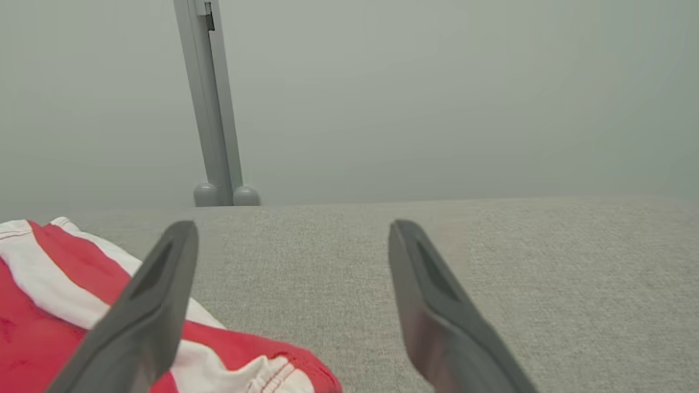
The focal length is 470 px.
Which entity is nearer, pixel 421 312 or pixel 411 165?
pixel 421 312

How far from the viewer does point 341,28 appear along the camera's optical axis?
60.2 cm

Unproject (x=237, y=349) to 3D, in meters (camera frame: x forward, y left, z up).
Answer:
(0.182, 0.044, -0.060)

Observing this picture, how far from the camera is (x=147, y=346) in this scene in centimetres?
7.5

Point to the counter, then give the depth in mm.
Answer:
[629, 305], 279 mm

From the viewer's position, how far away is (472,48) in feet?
2.03

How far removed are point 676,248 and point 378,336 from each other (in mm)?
222

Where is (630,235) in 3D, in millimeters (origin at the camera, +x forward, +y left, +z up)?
(355, -193, -27)

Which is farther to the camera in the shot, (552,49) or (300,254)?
(552,49)

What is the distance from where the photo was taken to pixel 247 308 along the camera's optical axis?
26.5 cm

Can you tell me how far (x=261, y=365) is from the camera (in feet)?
0.52

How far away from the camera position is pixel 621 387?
0.23 metres

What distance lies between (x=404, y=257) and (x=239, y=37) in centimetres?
57.5

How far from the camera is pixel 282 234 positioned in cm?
35.1

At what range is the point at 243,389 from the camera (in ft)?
0.50

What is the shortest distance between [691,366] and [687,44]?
1.719ft

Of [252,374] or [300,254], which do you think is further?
[300,254]

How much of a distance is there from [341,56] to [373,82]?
0.06 meters
